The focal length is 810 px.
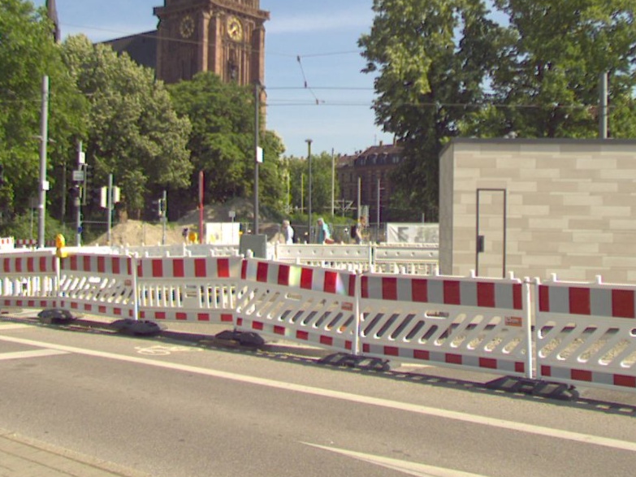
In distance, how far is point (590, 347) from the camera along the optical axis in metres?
11.9

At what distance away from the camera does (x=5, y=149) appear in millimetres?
56289

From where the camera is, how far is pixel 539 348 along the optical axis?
38.6 ft

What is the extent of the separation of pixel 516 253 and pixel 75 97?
161 feet

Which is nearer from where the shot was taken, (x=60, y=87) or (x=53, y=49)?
(x=53, y=49)

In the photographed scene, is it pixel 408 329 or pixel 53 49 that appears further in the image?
pixel 53 49

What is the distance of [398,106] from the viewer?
166ft

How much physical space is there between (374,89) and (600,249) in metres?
43.5

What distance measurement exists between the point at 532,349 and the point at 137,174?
57.1 m

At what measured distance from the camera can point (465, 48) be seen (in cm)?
5636

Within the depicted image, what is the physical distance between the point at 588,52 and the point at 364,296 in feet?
158

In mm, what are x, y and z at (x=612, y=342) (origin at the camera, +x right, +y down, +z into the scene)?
(4479, 1525, 12549)

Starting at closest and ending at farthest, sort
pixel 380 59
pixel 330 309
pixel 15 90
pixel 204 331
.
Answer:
pixel 204 331
pixel 330 309
pixel 15 90
pixel 380 59

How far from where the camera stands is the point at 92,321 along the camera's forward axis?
48.5 feet

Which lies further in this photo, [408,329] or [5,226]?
[5,226]

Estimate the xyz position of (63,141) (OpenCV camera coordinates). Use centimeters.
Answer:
(-1732, -640, 5447)

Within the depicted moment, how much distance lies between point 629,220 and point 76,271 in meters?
8.63

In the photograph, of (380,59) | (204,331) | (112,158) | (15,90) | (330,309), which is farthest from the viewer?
(112,158)

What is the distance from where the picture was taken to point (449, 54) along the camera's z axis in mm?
51584

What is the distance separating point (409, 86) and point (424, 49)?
2.65 meters

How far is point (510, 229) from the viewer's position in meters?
12.5

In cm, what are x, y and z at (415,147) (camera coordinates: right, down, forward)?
(654, -600, 5460)

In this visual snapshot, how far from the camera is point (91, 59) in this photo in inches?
2550
